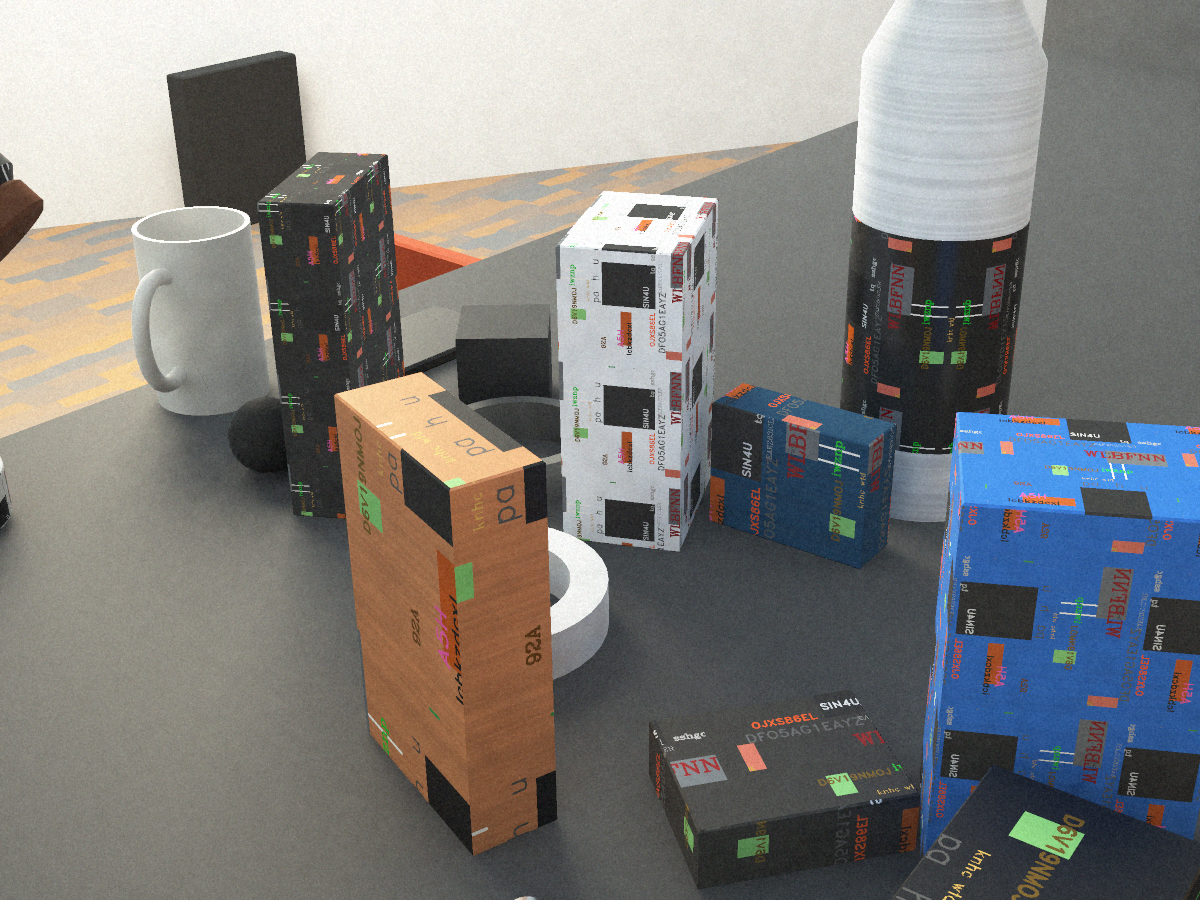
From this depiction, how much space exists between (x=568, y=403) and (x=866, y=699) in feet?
0.682

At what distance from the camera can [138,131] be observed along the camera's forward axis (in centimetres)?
380.0

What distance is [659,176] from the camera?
4.146 m

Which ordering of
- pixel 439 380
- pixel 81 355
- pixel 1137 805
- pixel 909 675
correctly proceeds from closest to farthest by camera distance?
pixel 1137 805 → pixel 909 675 → pixel 439 380 → pixel 81 355

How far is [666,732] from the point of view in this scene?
60.2 centimetres

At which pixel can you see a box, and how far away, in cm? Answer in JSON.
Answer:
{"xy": [802, 473], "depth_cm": 76.1}

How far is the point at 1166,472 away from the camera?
505 millimetres

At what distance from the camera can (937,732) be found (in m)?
0.528

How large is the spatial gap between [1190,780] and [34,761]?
0.451 meters

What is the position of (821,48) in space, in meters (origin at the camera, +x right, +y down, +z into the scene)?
(0.629, -1.141, 4.344)

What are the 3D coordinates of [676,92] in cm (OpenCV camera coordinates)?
(21.3, -99.4, 424.9)

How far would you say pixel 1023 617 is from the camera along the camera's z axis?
19.77 inches

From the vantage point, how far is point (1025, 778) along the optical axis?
1.652 feet

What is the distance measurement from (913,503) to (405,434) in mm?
348

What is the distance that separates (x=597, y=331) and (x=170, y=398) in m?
0.330

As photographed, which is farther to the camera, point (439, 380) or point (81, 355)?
point (81, 355)

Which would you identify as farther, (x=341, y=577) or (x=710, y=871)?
(x=341, y=577)

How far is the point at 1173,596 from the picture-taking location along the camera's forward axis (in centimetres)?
48.9
